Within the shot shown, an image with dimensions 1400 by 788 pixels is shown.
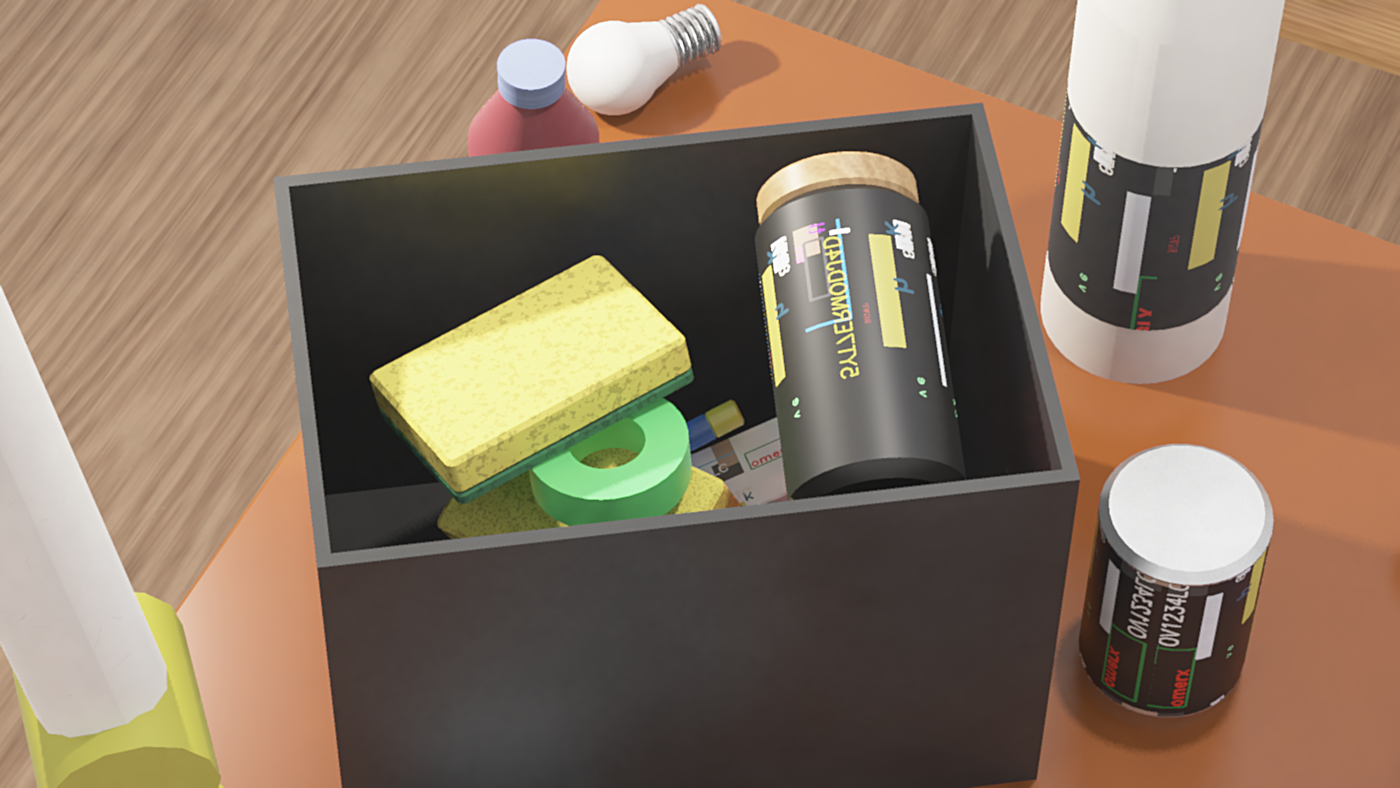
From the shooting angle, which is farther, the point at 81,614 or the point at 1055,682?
the point at 1055,682

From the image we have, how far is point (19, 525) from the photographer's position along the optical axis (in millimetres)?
1450

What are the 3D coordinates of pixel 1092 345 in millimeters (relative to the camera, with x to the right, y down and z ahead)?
(183, -23, 1875)

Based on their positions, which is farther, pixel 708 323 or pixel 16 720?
pixel 16 720

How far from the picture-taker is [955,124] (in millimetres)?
1699

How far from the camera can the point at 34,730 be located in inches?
62.46

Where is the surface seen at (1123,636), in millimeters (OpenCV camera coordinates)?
(182, 104, 1733)

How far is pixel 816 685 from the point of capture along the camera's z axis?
1.667 meters

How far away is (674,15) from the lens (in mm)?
1986

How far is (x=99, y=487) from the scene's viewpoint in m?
2.994

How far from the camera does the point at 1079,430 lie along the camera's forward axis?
1.870m

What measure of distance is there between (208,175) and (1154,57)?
5.187 feet

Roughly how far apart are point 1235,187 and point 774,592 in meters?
0.329

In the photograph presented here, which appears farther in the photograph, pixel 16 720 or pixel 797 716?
pixel 16 720

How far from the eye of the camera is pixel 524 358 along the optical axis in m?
1.662

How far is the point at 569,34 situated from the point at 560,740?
1.666 meters

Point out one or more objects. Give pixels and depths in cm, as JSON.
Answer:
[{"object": "can", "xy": [1174, 579], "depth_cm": 168.8}, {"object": "sponge", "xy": [531, 378], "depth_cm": 165.2}]

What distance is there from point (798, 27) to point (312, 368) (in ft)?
1.251
